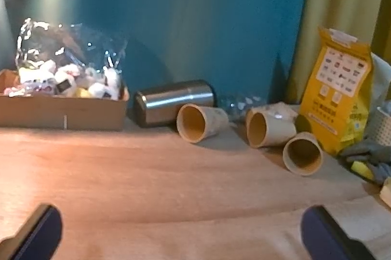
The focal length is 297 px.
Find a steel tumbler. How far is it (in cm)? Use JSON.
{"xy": [174, 101], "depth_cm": 57.1}
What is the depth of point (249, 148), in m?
0.575
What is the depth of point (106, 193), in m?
0.380
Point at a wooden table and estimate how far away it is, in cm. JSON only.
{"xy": [133, 200], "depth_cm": 38.0}
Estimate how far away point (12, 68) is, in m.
0.516
